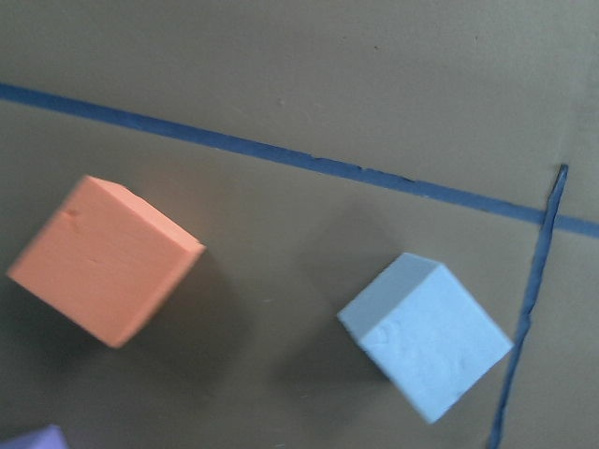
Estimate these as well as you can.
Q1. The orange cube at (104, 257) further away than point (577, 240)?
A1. Nope

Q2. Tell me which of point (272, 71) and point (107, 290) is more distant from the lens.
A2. Point (272, 71)

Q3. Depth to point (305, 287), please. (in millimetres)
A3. Approx. 278 mm

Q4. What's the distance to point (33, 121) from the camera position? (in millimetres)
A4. Approx. 258 mm

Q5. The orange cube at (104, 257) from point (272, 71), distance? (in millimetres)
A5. Approx. 150 mm

